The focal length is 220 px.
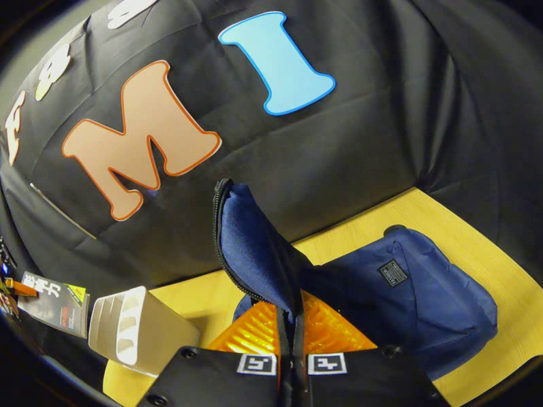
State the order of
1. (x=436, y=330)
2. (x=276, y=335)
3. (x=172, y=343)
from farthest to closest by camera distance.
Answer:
(x=172, y=343), (x=436, y=330), (x=276, y=335)

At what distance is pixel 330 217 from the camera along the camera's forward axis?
52.3 cm

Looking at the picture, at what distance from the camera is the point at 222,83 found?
354 millimetres

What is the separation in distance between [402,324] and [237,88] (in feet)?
1.669

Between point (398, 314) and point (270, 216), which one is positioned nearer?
point (398, 314)

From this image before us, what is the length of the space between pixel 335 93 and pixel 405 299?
425mm

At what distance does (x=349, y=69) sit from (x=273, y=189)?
0.336m

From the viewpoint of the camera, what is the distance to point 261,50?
320mm

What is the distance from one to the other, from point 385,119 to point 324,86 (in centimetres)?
15.9

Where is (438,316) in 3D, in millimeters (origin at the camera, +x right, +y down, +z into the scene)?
(205, 166, 179)

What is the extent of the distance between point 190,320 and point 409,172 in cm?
73.0

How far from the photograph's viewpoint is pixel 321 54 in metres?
0.324

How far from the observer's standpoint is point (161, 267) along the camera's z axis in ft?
1.972

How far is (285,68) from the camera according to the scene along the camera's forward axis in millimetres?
342

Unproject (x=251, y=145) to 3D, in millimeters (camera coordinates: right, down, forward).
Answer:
(-41, -130, 423)

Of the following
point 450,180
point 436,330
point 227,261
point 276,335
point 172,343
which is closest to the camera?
point 276,335

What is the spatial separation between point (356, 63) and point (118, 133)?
0.532 m

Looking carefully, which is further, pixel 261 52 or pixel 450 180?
pixel 450 180

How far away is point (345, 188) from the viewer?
1.579ft

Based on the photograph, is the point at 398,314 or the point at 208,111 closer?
the point at 398,314

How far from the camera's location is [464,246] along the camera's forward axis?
0.903 ft

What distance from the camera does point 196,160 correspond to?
1.414ft

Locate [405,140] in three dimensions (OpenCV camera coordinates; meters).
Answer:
(0.308, -0.169, 0.421)
